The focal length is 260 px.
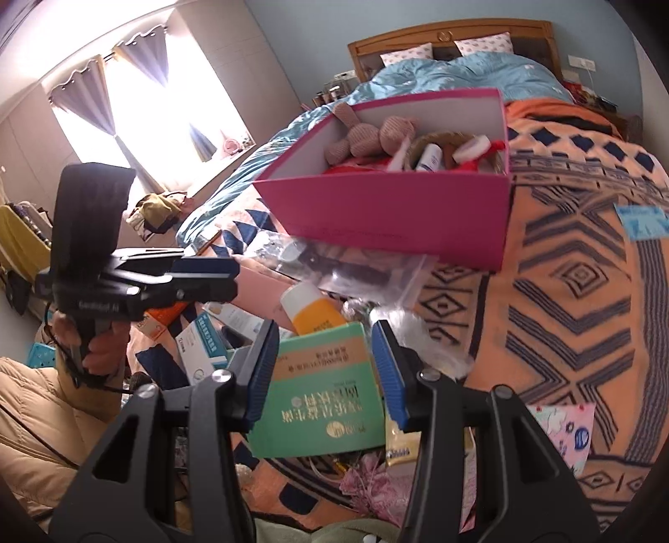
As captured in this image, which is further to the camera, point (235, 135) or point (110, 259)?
point (235, 135)

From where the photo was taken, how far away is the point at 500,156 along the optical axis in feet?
0.83

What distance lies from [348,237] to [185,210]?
2.08m

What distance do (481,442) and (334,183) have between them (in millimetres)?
226

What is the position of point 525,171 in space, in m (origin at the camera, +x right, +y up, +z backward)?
(0.278, 0.124, -0.258)

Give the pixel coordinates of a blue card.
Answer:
(642, 222)

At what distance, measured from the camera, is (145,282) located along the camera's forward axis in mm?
134

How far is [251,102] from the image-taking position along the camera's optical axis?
2.22 m

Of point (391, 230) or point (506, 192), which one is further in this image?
point (391, 230)

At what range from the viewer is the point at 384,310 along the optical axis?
20.7 centimetres

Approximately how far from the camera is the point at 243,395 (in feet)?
0.23

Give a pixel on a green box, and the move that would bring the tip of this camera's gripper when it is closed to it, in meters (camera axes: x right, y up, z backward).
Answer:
(326, 397), offset (0.000, -0.054, -0.025)

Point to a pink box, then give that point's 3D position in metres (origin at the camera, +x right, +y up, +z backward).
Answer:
(397, 209), at (0.065, 0.047, -0.219)

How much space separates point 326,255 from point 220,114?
2.67 metres

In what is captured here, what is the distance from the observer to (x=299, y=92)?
2536 mm

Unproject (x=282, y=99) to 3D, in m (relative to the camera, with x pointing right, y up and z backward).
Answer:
(-0.472, 1.831, -2.453)

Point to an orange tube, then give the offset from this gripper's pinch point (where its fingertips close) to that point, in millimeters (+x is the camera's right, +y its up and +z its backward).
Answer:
(312,309), offset (-12, -6, -95)

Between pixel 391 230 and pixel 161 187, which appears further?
pixel 161 187

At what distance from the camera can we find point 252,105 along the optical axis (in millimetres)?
2238

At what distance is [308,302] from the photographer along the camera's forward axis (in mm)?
229

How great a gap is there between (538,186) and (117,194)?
45.4 cm
